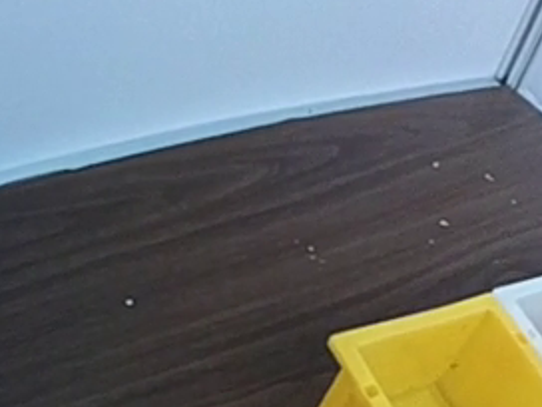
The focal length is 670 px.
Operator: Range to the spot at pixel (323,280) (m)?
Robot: 0.46 m, roughly.
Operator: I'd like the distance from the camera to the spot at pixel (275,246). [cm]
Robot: 48 cm or so.
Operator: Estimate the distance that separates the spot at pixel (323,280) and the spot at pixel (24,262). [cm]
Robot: Close to 20 cm.
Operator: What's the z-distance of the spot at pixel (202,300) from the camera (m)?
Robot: It's roughly 0.42 m from the lens.
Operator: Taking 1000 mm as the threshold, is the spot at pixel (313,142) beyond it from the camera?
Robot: no
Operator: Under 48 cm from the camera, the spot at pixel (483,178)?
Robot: no
